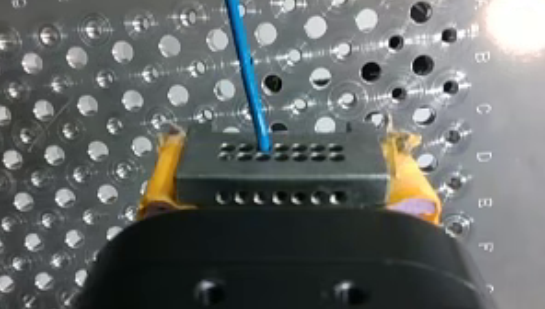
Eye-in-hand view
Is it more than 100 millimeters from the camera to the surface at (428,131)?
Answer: yes
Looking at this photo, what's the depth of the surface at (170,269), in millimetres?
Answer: 77 millimeters
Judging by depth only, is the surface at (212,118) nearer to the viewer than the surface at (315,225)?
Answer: no
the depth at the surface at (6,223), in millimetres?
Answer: 257 millimeters
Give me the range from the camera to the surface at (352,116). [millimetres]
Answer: 230 millimeters
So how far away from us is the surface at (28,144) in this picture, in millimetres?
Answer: 245 millimeters
